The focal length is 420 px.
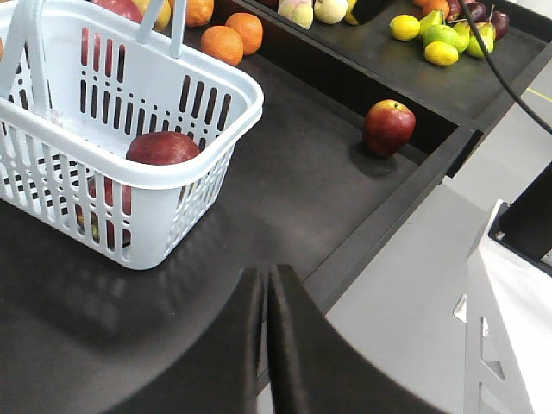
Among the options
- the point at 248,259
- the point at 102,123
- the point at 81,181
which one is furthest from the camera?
the point at 102,123

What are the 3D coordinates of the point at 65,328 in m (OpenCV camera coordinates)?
(-0.165, 0.113, 0.358)

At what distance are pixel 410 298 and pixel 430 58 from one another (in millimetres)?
573

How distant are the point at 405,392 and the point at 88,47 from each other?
511mm

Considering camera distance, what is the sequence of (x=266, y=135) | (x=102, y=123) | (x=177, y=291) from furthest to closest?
(x=266, y=135), (x=102, y=123), (x=177, y=291)

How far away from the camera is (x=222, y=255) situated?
459 millimetres

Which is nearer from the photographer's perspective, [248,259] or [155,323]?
[155,323]

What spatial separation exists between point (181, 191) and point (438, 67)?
0.89 metres

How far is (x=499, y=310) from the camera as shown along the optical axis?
42.0 centimetres

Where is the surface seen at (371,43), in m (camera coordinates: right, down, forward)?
(0.260, -0.365, 1.061)

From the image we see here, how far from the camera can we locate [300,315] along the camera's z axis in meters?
0.09

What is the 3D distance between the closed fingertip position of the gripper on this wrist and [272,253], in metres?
0.36

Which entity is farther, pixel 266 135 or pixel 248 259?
pixel 266 135

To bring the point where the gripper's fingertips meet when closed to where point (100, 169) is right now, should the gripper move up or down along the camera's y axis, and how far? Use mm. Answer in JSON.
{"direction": "up", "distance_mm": 46}

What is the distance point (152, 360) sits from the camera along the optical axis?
0.36 meters

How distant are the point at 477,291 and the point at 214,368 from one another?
0.46m

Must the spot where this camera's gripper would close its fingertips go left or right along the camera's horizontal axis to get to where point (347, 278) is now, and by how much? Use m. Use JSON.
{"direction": "right", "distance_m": 0.077}

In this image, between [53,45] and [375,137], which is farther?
[375,137]

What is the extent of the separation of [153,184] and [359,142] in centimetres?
46.2

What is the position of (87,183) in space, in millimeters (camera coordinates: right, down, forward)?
(-146, -7, 354)

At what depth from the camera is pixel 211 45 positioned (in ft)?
2.36

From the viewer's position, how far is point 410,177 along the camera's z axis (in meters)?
0.53

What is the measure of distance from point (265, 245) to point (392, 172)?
0.28 meters

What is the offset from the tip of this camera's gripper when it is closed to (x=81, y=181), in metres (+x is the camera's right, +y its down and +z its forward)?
(-0.149, -0.038, 0.228)

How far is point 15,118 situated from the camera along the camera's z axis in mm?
313

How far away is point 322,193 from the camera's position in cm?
58.0

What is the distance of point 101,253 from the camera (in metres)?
0.41
